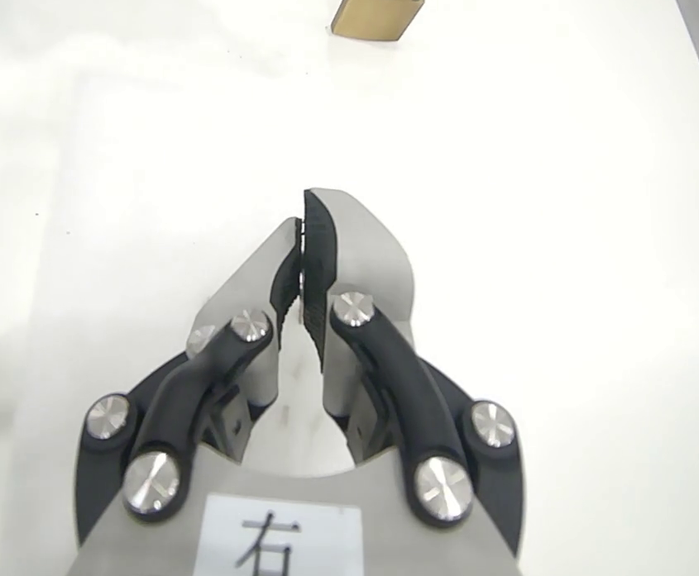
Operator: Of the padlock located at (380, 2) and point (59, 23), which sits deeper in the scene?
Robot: padlock located at (380, 2)
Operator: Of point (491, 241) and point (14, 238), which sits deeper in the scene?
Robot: point (491, 241)
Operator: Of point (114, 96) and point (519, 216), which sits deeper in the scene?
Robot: point (519, 216)
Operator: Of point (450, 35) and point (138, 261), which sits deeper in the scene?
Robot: point (450, 35)
